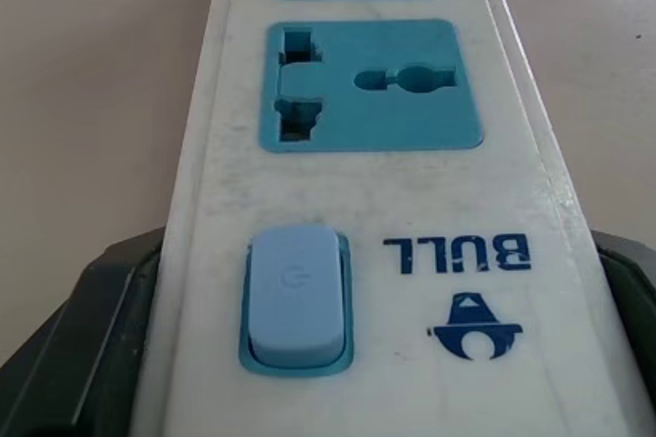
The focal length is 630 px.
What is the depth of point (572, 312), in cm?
7.3
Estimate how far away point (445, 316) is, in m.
0.074
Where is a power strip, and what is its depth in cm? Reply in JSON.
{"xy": [391, 356], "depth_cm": 7.1}
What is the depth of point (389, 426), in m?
0.066
